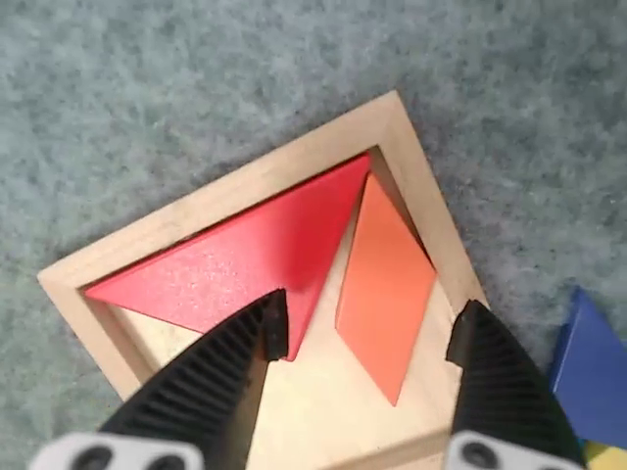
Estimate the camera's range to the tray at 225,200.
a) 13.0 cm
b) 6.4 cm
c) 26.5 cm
a)
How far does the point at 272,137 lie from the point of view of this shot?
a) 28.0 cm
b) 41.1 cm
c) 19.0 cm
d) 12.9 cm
d)
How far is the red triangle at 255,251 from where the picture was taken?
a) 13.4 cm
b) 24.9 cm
a)
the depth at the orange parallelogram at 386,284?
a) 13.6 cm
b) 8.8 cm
a)
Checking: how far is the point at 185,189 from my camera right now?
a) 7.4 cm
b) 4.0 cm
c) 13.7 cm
c)
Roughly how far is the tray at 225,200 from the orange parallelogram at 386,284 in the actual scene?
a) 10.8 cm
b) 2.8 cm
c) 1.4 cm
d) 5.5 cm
d)
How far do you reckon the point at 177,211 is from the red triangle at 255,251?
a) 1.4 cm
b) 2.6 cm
b)
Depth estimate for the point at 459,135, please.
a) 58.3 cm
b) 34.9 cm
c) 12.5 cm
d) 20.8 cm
c)
